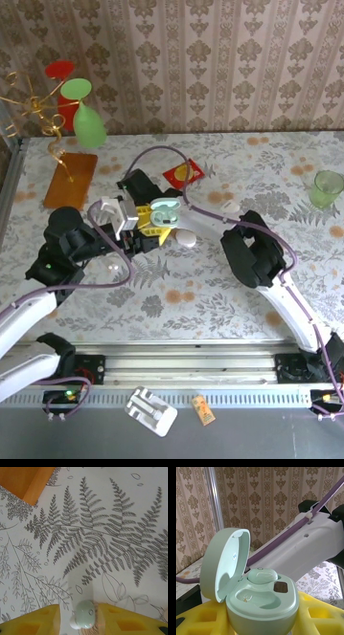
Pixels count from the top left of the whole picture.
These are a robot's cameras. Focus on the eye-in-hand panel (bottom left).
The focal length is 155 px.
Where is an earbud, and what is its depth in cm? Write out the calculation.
Location: (84, 614)
Opposite edges: (82, 600), (82, 628)
Size in pixels = 628 - 600 = 28 px
Physical size ~ 2.2 cm
Distance from the camera = focal length * physical size / size in pixels = 155 * 2.2 / 28 = 12.2 cm
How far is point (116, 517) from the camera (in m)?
0.134
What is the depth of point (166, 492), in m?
0.117
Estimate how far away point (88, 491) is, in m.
0.151
